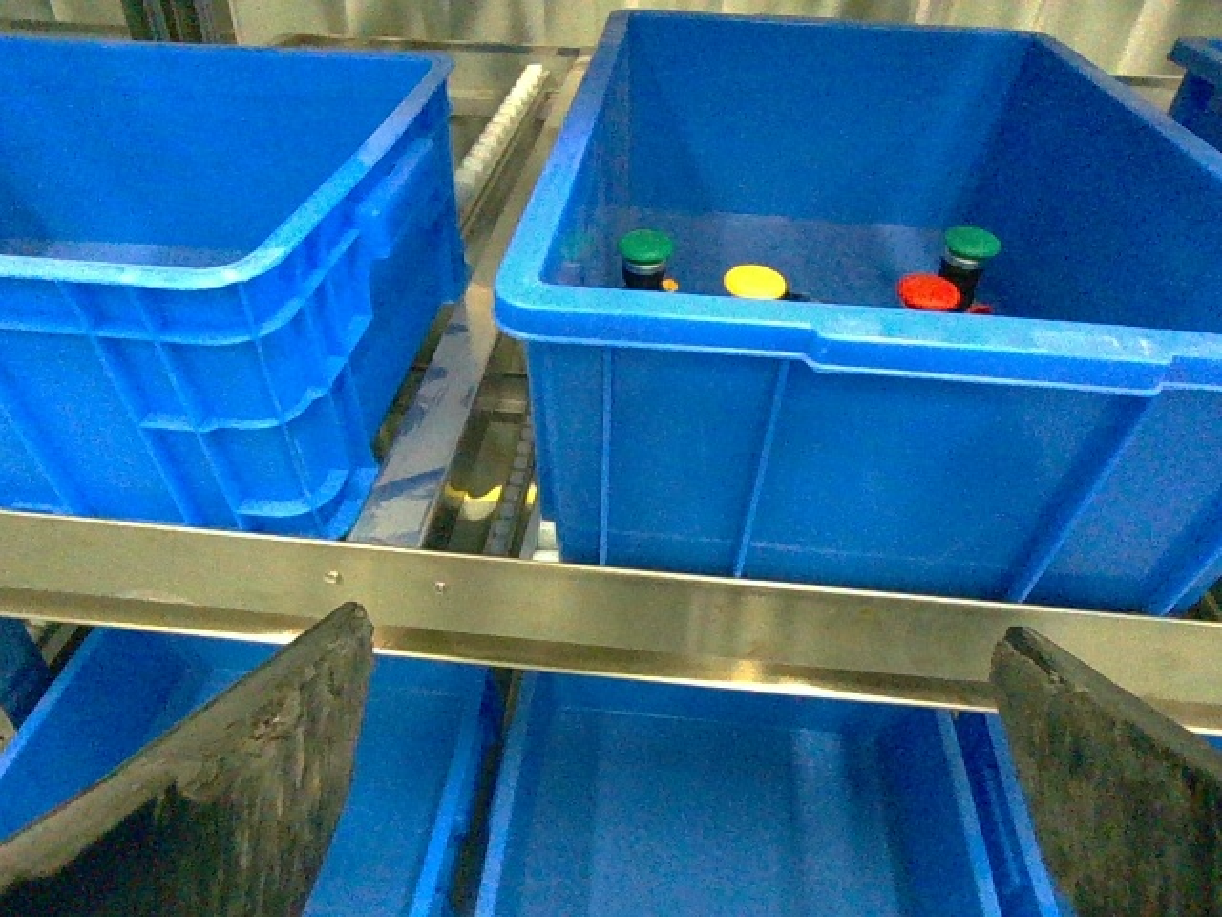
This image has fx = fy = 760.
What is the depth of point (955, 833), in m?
0.67
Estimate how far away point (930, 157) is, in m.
0.72
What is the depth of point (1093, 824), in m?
0.08
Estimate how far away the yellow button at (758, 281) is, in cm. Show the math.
True span ≈ 4.5 cm
Endpoints: (724, 281), (785, 281)
Span in pixels = 785 - 724 = 61 px
Distance from the camera = focal length · true span / span in pixels = 760 · 4.5 / 61 = 56.1 cm
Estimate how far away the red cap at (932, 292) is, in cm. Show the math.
True span ≈ 4.3 cm
Endpoints: (898, 292), (957, 292)
Span in pixels = 957 - 898 = 59 px
Distance from the camera = focal length · true span / span in pixels = 760 · 4.3 / 59 = 55.4 cm
